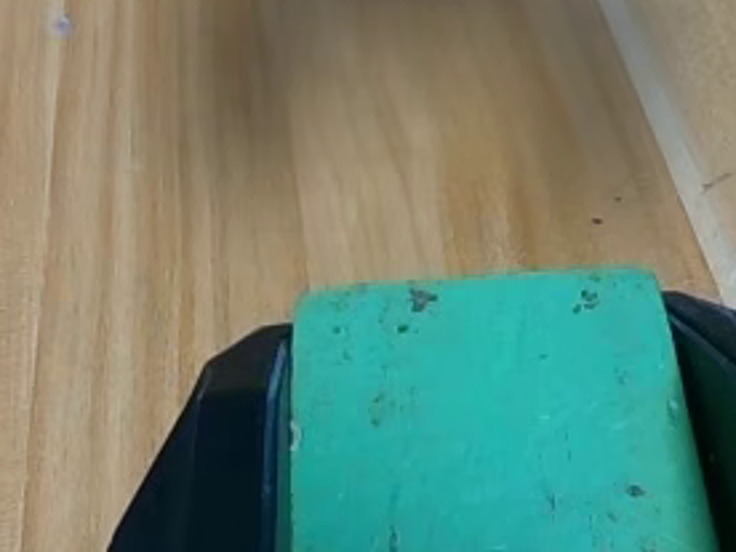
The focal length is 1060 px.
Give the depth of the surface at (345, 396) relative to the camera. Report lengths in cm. 11.0 centimetres
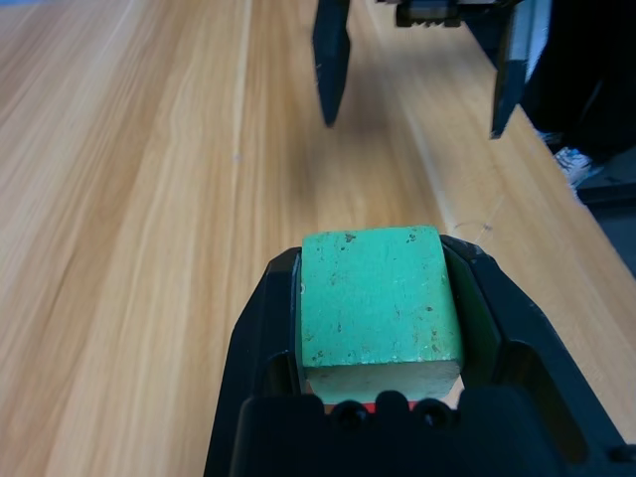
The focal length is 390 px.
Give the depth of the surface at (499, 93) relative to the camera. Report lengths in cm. 17.1 centimetres
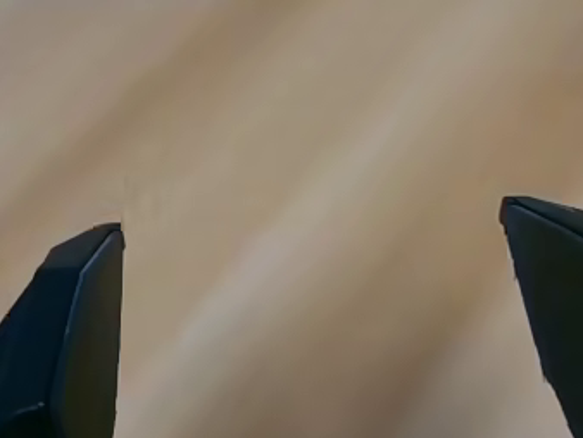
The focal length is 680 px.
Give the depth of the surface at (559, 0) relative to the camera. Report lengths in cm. 35.2 centimetres
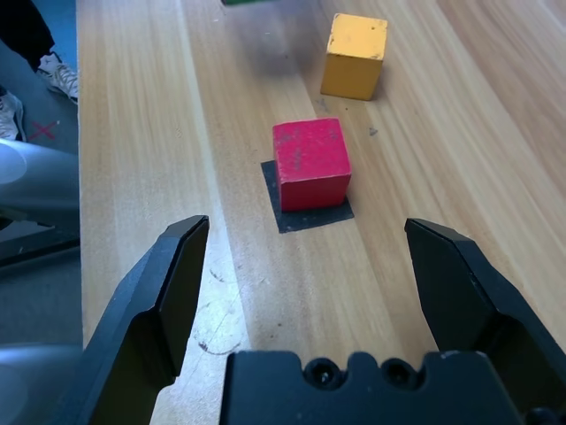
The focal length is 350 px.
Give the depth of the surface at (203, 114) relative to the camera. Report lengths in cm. 26.1 centimetres
